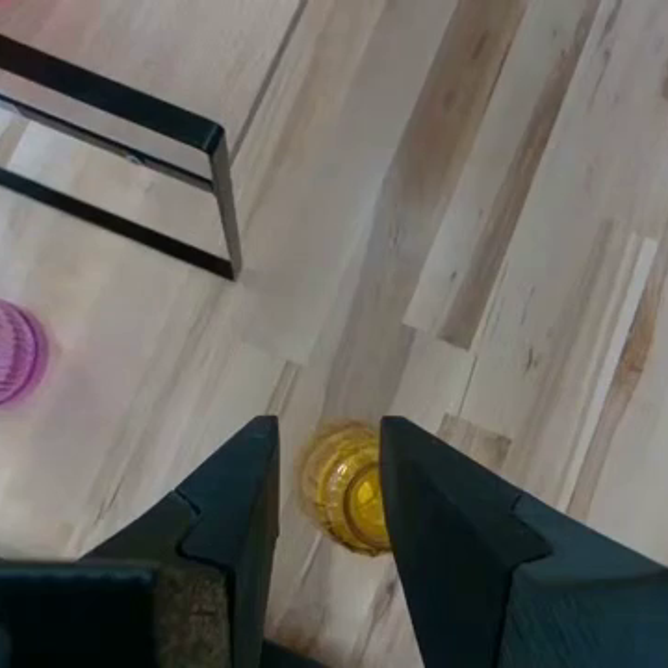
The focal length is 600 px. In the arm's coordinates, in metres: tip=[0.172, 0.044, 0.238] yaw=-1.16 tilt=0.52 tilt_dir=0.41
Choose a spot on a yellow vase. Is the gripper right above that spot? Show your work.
Yellow vase: at (338, 470)
Going straight down, the gripper lands at: (303, 442)
Offset right in the image: about 0.014 m
Offset up in the image: about -0.011 m
Image right, in the arm's axes = (cos(yaw), sin(yaw)) = (cos(-1.16), sin(-1.16)) = (0.399, -0.917)
Image up, in the arm's axes = (-sin(yaw), cos(yaw)) = (0.917, 0.399)
Move = offset right * image right + offset up * image up = 0.014 * (0.399, -0.917) + (-0.011) * (0.917, 0.399) = (-0.005, -0.017) m
Target = tip + move = (0.172, 0.044) + (-0.005, -0.017) = (0.167, 0.027) m
Length of the move = sqrt((-0.005)^2 + (-0.017)^2) = 0.018 m
Lined up (within 0.02 m)? 0.018 < 0.02, so yes
